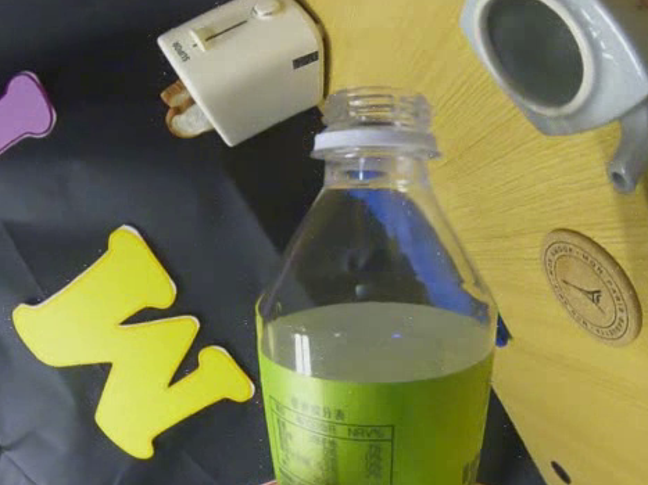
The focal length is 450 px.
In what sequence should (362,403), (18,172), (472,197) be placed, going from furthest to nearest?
(18,172) > (472,197) > (362,403)

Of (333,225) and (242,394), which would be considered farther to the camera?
(242,394)

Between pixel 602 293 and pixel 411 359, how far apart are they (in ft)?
0.694

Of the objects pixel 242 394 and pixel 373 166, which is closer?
pixel 373 166

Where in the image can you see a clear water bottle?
(375, 390)

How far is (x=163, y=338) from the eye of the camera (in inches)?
24.38

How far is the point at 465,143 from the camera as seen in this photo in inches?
11.78

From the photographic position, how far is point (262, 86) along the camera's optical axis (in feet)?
1.436

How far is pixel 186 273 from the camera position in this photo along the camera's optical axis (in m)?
0.622

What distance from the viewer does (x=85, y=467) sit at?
63.8cm

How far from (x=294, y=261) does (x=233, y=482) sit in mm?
721

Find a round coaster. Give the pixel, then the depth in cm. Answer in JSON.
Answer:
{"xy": [591, 287], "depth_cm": 24.1}

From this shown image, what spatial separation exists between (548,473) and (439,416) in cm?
70.1

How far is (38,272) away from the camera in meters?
0.615

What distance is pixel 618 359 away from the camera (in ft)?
0.816

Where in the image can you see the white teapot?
(577, 49)

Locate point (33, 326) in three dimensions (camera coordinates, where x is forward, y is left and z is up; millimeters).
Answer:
(614, 488, -132)

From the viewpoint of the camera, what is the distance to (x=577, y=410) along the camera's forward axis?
1.173 ft

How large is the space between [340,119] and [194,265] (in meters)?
0.557

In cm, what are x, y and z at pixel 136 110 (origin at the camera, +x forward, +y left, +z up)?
(62.5, 29.2, 24.4)
